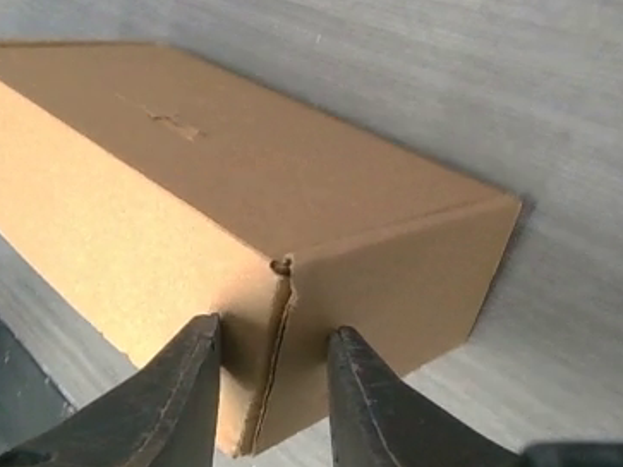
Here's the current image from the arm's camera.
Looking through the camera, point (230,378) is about 14.4 cm away.
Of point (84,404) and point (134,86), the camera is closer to point (134,86).
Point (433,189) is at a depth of 18.4 cm.
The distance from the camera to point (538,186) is 19.7 cm.
